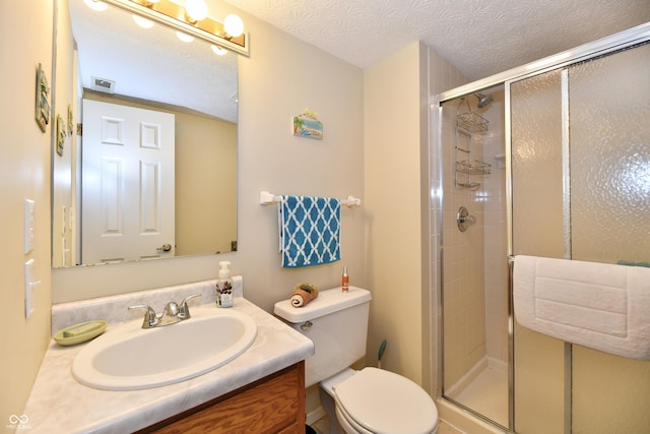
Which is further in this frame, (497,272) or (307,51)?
(497,272)

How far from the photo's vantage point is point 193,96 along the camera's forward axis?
3.81ft

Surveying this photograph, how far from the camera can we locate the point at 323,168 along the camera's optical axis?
5.15 ft

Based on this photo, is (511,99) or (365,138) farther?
(365,138)

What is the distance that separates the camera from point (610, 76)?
1148 mm

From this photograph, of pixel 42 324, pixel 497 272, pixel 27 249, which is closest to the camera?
pixel 27 249

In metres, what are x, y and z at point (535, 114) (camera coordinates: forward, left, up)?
(1.39, -1.08, 0.53)

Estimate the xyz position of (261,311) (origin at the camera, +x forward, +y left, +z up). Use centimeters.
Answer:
(105, 25, -37)

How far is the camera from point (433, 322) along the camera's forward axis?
160 cm

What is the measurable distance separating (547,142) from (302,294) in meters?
1.44

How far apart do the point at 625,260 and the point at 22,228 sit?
197cm

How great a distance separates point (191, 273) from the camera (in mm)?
1131

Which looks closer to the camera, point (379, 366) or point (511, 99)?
point (511, 99)

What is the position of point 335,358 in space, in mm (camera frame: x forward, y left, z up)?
(1312, -52, -688)

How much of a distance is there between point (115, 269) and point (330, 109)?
1316mm

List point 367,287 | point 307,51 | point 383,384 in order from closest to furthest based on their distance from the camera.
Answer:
point 383,384 → point 307,51 → point 367,287

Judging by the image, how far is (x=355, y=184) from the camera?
175 cm

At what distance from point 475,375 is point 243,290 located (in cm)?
184

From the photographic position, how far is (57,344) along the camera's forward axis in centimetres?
78

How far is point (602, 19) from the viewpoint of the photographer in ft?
4.40

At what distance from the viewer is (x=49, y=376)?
641 millimetres

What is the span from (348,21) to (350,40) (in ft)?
0.48

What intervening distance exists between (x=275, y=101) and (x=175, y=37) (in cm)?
48
